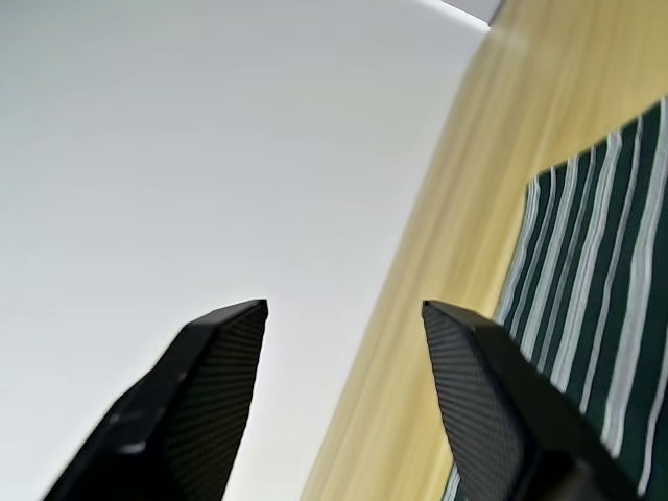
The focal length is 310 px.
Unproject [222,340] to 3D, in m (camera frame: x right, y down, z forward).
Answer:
(-0.026, 0.016, 0.072)

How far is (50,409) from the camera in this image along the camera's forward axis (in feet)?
1.584

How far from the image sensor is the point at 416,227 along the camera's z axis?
1.894 feet

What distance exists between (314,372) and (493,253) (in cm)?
39.1

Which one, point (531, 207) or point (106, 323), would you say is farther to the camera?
point (106, 323)

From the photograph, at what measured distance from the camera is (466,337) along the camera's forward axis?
71mm

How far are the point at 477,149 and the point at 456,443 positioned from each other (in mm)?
460

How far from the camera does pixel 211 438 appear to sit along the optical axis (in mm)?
67

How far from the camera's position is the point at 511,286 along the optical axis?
0.256 meters

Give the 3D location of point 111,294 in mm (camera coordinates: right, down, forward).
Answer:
(-369, 39, 516)

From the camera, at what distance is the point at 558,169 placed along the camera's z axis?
253 millimetres

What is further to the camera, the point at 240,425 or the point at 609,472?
the point at 240,425

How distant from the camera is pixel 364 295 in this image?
0.598 m

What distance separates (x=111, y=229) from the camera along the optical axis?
20.72 inches

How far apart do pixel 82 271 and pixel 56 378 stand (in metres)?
0.169

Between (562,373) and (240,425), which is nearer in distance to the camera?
(240,425)

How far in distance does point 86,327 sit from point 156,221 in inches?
7.85
